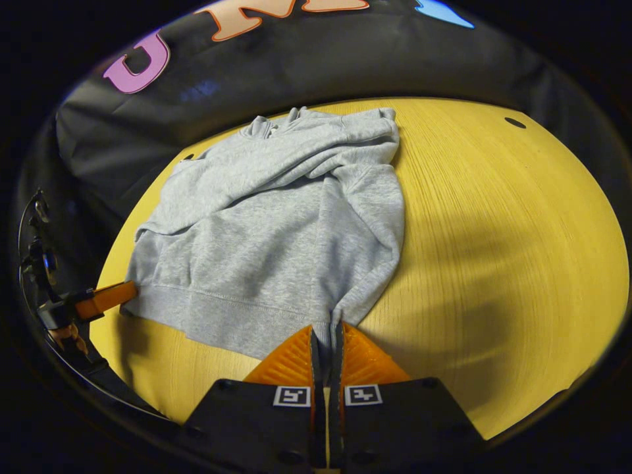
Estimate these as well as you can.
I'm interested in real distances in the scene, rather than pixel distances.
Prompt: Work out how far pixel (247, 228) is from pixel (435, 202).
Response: 0.194 meters

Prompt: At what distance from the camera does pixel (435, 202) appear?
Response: 0.184 meters

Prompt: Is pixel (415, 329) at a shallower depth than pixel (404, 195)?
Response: yes

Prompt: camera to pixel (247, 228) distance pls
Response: 0.212 meters

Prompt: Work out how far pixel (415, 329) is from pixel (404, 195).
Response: 0.147 meters

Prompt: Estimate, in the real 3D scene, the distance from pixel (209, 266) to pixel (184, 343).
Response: 0.101 meters

